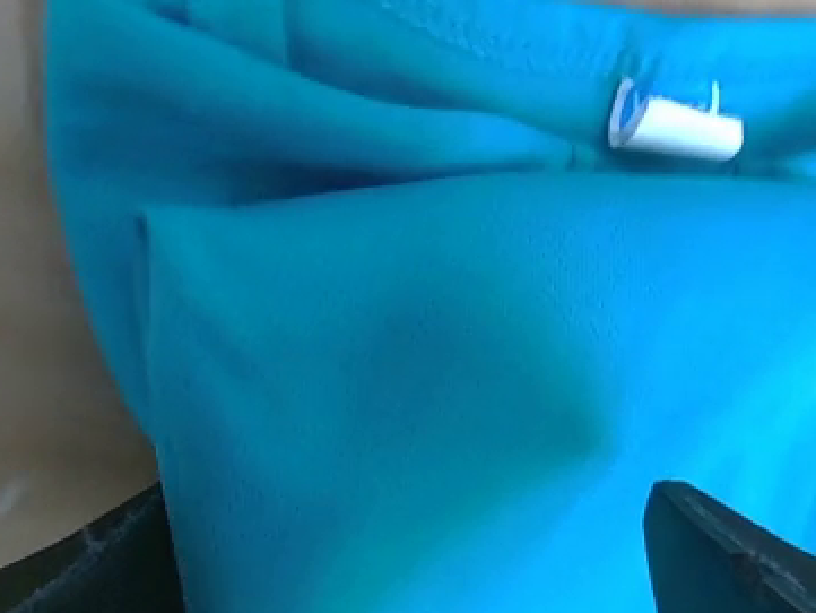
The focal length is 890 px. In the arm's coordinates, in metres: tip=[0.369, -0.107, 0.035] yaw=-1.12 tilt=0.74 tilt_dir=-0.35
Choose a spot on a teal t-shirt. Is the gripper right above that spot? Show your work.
Teal t-shirt: at (417, 329)
Going straight down, the gripper lands at: (427, 493)
Error right in the image ≈ 0.001 m
Error up in the image ≈ 0.028 m
Image right, in the arm's axes = (cos(yaw), sin(yaw)) = (cos(-1.12), sin(-1.12)) = (0.436, -0.900)
Image up, in the arm's axes = (-sin(yaw), cos(yaw)) = (0.900, 0.436)
Move = error right * image right + error up * image up = 0.001 * (0.436, -0.900) + 0.028 * (0.900, 0.436) = (0.026, 0.011) m
Goal = tip + move = (0.369, -0.107) + (0.026, 0.011) = (0.395, -0.096) m
Length of the move = sqrt(0.026^2 + 0.011^2) = 0.028 m
Lined up (within 0.02 m)? 0.028 >= 0.02, so no
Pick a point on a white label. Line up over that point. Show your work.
White label: at (658, 125)
Going straight down, the gripper lands at: (427, 493)
Error right in the image ≈ 0.064 m
Error up in the image ≈ 0.056 m
Image right, in the arm's axes = (cos(yaw), sin(yaw)) = (cos(-1.12), sin(-1.12)) = (0.436, -0.900)
Image up, in the arm's axes = (-sin(yaw), cos(yaw)) = (0.900, 0.436)
Move = error right * image right + error up * image up = 0.064 * (0.436, -0.900) + 0.056 * (0.900, 0.436) = (0.078, -0.033) m
Goal = tip + move = (0.369, -0.107) + (0.078, -0.033) = (0.447, -0.140) m
Length of the move = sqrt(0.078^2 + (-0.033)^2) = 0.085 m
Lined up before the move (within 0.02 m)? 0.085 >= 0.02, so no
